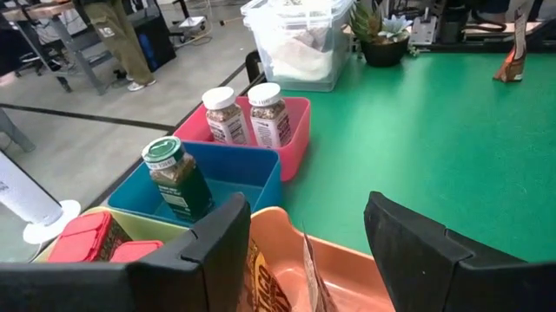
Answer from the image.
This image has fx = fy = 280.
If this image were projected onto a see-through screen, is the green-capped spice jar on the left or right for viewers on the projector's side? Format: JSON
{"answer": "left"}
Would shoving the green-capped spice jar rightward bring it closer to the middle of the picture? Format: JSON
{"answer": "yes"}
